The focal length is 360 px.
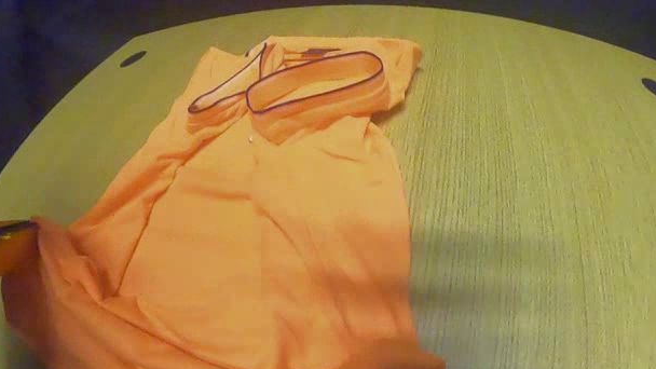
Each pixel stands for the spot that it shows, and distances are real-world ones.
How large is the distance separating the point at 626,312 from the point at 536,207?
105mm

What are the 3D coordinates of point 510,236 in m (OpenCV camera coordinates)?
(0.117, 0.035, 0.197)

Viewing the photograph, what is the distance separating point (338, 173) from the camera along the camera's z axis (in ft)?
0.783

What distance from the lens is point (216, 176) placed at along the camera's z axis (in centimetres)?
26.7

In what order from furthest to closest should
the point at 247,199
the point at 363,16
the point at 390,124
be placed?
1. the point at 363,16
2. the point at 390,124
3. the point at 247,199

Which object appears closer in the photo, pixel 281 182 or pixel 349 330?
pixel 349 330

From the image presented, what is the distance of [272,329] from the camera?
0.178 meters

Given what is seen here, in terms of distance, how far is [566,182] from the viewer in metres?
0.218

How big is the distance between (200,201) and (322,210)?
10.1 centimetres

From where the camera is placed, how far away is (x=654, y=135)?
24.0 centimetres

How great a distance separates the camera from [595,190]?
0.686 feet

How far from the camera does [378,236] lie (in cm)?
20.4

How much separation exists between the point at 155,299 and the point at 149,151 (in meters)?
0.164

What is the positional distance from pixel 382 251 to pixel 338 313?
49 millimetres

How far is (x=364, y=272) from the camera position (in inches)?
7.44

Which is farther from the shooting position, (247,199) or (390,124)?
(390,124)

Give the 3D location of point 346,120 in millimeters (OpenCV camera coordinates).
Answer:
(14, -57, 265)

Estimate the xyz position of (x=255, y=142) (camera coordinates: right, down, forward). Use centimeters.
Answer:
(-6.0, -4.0, 28.0)

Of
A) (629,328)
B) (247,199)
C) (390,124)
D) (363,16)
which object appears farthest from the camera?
(363,16)

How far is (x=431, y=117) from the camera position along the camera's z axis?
0.286 metres

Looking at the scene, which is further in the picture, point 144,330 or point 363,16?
point 363,16

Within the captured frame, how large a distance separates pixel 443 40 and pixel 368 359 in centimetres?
41.6

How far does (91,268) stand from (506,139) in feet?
1.151
